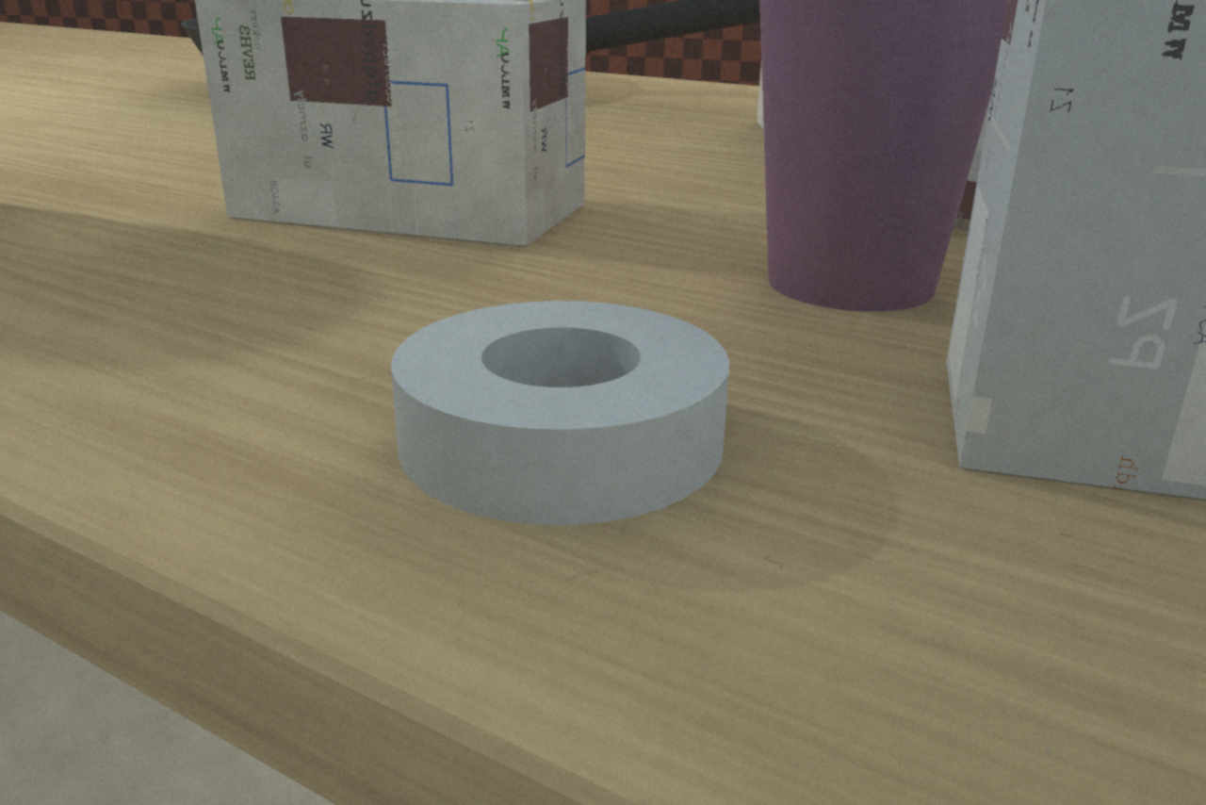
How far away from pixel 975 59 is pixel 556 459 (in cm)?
16.3

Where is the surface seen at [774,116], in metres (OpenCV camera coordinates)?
(0.048, -0.079, 0.275)

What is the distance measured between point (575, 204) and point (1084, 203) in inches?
9.23

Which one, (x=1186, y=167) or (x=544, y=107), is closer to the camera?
(x=1186, y=167)

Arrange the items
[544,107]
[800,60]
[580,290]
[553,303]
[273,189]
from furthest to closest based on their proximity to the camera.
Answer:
[273,189] > [544,107] > [580,290] > [800,60] > [553,303]

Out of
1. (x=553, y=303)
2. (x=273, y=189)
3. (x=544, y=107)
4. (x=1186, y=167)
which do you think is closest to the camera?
(x=1186, y=167)

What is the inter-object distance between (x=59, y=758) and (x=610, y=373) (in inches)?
37.02

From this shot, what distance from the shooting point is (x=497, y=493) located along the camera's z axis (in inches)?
6.90

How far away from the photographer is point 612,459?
6.79 inches

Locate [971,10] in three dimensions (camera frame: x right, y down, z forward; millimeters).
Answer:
(91, -96, 243)

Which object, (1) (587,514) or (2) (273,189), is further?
(2) (273,189)

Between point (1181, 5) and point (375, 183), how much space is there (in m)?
0.254

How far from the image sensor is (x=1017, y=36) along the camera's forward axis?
190 mm

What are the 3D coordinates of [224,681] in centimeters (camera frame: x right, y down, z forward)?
(-6.1, 4.5, 15.9)

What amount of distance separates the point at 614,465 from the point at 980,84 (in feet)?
0.520

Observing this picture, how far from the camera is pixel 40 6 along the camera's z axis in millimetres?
3432

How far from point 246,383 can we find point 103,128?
389mm

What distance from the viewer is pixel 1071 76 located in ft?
0.536

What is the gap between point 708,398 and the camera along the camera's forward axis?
0.182 metres

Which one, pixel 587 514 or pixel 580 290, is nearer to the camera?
pixel 587 514

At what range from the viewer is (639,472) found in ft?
0.576

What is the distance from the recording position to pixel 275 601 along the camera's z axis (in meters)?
0.155

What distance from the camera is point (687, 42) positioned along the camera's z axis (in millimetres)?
2939
